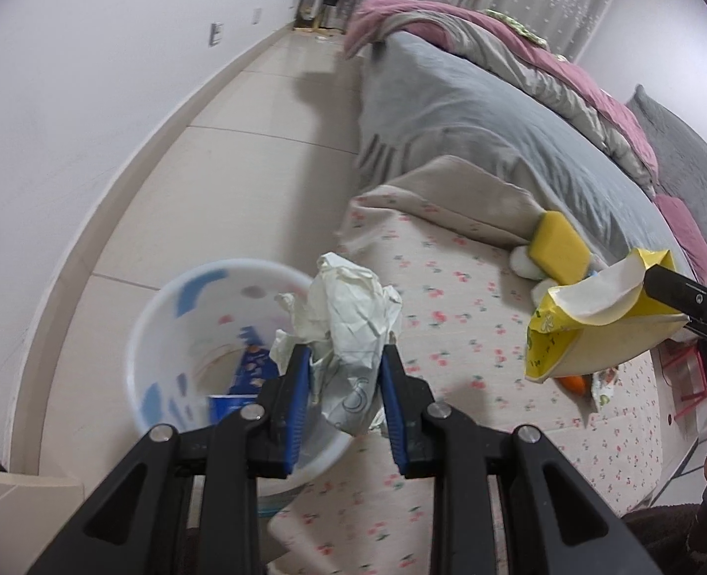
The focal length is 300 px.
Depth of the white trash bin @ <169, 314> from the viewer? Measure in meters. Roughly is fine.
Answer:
0.22m
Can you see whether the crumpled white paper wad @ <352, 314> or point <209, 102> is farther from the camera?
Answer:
point <209, 102>
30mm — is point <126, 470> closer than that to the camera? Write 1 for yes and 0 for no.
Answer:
0
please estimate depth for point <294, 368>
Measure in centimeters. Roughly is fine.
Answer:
10cm
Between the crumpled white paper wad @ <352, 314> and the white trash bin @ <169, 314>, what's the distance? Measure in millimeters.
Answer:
187mm
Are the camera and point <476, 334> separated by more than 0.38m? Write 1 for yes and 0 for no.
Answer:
0
